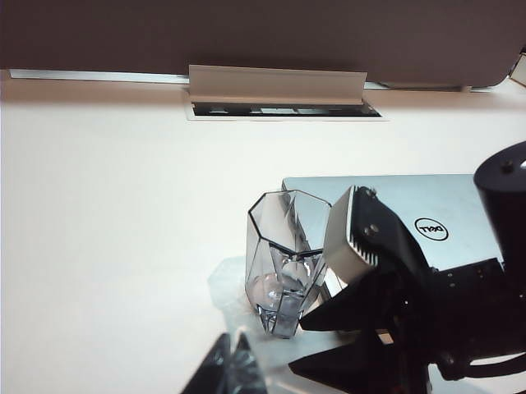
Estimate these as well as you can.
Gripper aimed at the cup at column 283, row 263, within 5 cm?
No
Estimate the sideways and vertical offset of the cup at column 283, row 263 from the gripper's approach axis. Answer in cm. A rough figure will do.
Right: 2 cm and down: 10 cm
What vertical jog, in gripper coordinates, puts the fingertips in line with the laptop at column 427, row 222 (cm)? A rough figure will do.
Down: 17 cm
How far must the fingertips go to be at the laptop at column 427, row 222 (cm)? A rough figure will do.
Roughly 42 cm
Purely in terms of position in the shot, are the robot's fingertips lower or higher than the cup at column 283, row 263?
Lower
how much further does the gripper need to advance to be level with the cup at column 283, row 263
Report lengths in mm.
Roughly 156 mm
